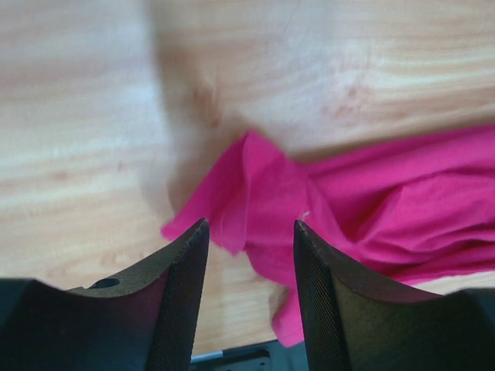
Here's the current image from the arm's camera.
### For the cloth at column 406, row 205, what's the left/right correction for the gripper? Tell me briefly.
My estimate is 0.118 m to the right.

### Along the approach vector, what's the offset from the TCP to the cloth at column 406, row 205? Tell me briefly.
Around 0.057 m to go.

